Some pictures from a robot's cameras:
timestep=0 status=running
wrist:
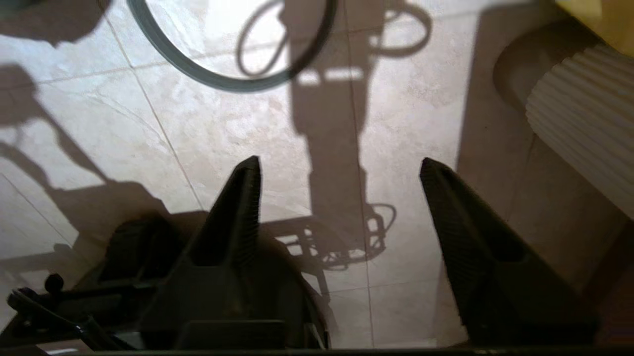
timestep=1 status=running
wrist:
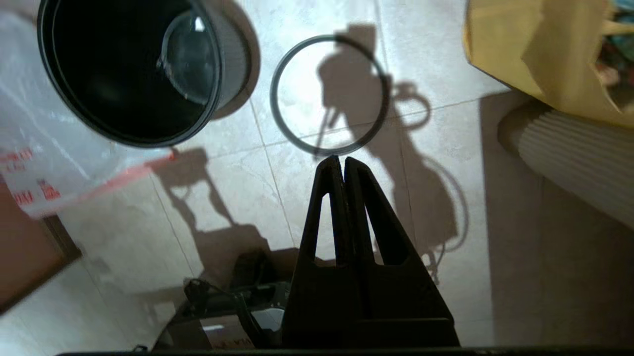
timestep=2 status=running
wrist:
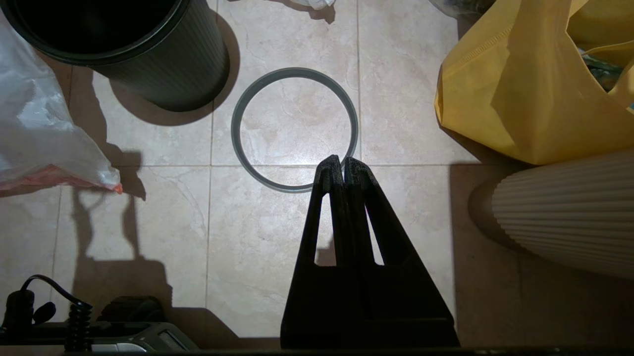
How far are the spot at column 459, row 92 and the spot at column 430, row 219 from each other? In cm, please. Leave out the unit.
24.6

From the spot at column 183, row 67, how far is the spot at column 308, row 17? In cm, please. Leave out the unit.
31.1

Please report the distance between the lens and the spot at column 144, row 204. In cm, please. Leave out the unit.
64.2

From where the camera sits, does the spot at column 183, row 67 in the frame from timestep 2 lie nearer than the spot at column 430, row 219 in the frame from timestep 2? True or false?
True.

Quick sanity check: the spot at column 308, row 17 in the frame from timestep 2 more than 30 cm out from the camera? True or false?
True.

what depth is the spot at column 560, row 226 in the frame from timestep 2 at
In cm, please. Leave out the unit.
40.5

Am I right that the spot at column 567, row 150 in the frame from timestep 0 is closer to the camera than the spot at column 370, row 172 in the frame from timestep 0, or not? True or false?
True.

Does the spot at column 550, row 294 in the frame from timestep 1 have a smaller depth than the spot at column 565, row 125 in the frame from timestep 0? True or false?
False.

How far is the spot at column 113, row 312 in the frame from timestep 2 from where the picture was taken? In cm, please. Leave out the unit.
49.1

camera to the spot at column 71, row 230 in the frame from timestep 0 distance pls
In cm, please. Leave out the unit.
63.6

